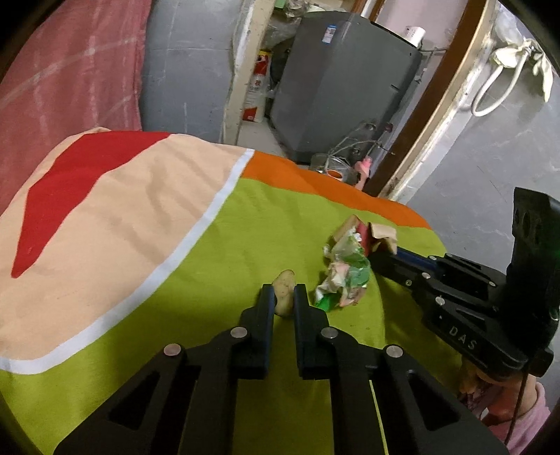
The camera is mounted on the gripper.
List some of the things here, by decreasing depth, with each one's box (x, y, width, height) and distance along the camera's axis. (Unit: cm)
pink plastic object: [354, 156, 18, 35]; 94.4 cm
gray washing machine: [271, 12, 150, 152]; 68.7 cm

